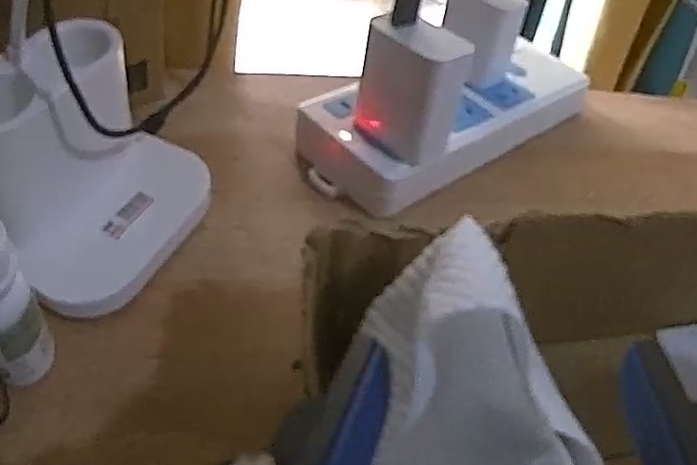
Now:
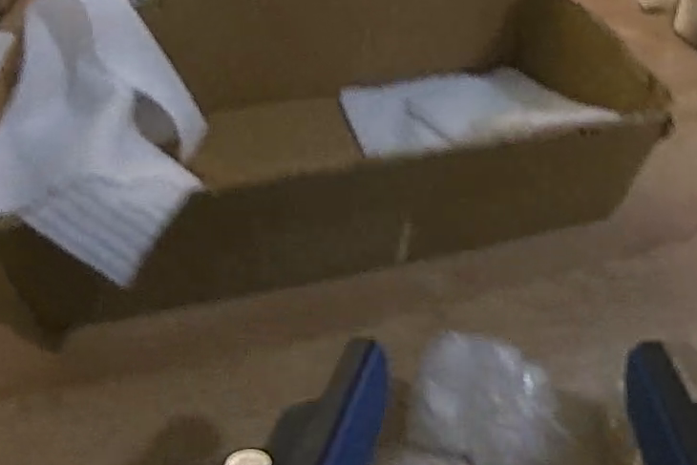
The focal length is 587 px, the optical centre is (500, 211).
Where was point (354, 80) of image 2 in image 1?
[669, 320]
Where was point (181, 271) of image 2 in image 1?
out of view
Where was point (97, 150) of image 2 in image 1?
out of view
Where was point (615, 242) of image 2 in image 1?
out of view
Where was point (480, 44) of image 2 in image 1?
out of view
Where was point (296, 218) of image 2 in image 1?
out of view
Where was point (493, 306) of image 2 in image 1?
out of view
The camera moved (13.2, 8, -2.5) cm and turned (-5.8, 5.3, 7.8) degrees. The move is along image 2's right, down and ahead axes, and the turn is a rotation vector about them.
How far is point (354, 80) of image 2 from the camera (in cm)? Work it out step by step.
In image 1: (669, 320)
Lens distortion: too large to triangulate
Depth ≈ 28.9 cm
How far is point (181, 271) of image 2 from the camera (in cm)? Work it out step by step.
In image 1: out of view, so can't triangulate
Depth ≈ 17.2 cm
